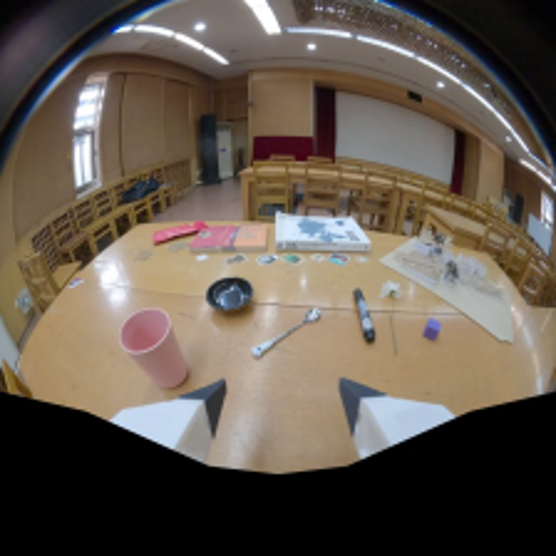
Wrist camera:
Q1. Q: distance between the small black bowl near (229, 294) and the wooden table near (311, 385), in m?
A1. 0.245 metres.

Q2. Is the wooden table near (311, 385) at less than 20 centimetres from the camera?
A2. No.

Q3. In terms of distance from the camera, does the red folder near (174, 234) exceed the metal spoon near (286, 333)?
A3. Yes.

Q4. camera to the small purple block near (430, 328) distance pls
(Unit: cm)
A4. 33.3 centimetres.

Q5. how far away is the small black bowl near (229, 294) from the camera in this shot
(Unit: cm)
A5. 43.6 centimetres.

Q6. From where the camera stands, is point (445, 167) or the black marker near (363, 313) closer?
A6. The black marker near (363, 313).

